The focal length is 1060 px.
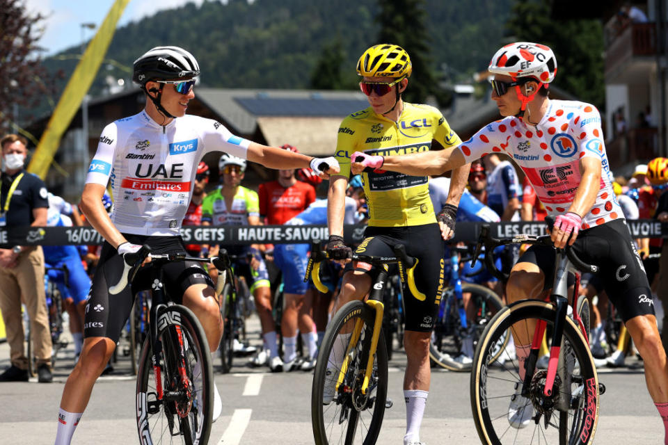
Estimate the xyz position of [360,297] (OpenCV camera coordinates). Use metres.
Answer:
(0.15, 0.43, 6.04)

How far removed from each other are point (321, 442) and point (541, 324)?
1351mm

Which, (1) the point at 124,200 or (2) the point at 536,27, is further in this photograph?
(2) the point at 536,27

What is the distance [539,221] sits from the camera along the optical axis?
12258 mm

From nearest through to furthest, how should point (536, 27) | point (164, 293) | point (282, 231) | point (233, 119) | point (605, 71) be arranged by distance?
point (164, 293) → point (282, 231) → point (605, 71) → point (233, 119) → point (536, 27)

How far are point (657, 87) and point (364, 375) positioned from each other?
107 ft

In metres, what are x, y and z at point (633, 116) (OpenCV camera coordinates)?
(11.65, -4.13, 41.12)

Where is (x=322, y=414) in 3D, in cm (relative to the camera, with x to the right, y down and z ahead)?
(-6, 99, 545)

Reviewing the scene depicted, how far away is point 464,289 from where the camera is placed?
11180 mm

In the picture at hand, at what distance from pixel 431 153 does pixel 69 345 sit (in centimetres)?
1066

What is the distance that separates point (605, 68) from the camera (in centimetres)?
4091

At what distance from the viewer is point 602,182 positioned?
19.8 ft

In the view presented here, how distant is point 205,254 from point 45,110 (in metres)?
16.6

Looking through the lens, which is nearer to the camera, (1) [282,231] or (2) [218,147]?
(2) [218,147]

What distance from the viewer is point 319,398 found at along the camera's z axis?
17.7ft

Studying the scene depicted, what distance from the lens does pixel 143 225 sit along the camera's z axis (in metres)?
5.92

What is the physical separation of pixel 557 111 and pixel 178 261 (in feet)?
7.49

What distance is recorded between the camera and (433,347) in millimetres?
11320

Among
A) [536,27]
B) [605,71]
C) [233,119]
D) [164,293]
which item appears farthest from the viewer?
[536,27]

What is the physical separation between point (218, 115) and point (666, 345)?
54431 mm

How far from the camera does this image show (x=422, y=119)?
6.57 meters

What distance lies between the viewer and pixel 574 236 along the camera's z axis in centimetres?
539

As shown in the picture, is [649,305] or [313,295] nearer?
[649,305]
